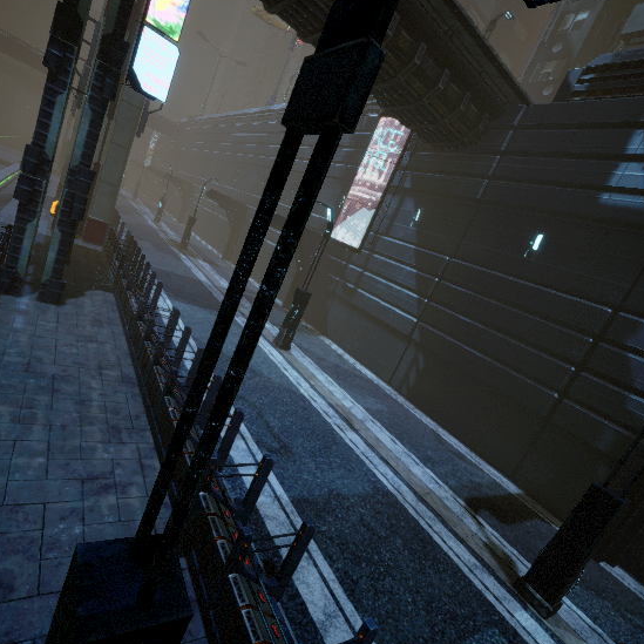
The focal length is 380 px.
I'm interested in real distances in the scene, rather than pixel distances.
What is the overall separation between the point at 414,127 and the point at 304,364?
1055cm

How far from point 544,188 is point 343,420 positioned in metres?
10.4

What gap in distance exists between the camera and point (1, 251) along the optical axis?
9939mm

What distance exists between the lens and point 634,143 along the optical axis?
37.6 ft

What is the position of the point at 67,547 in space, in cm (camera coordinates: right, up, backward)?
(-295, -261, -414)

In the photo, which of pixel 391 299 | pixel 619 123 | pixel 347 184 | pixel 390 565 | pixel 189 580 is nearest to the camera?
pixel 189 580

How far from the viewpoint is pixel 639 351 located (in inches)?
401

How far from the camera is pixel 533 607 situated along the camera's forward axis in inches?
257

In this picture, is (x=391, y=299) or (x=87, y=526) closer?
(x=87, y=526)

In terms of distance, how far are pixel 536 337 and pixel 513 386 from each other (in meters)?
1.74

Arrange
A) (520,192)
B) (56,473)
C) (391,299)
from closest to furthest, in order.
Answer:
(56,473)
(520,192)
(391,299)

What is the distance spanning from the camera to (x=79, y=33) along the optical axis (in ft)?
27.6

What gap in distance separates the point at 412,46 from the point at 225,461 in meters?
13.3

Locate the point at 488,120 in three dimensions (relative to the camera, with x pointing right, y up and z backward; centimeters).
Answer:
(651, 787, -1533)

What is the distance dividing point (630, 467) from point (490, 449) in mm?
3712

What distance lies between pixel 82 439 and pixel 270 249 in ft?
74.4

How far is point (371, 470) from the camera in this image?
28.7 ft

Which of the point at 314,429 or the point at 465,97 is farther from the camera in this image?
the point at 465,97

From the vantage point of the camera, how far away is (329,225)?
46.5 ft

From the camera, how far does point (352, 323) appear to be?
1924cm

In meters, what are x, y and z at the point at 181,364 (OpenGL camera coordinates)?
(-3.77, -1.15, -9.86)

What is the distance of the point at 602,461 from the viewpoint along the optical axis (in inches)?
406
